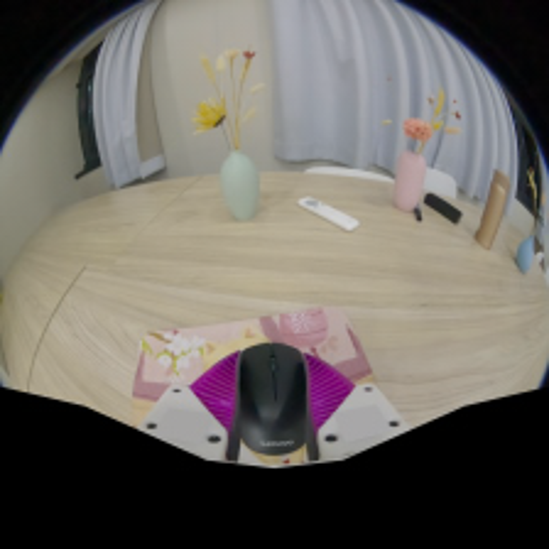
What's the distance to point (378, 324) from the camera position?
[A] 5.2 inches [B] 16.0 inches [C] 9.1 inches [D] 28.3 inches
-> C
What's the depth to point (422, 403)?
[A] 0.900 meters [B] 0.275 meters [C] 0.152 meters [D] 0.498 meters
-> C
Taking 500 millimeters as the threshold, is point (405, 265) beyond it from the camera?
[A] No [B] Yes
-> A
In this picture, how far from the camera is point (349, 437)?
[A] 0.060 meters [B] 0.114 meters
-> A
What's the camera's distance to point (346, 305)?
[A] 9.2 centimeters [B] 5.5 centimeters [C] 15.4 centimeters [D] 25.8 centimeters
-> D
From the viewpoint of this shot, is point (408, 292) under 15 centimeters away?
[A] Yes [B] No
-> B
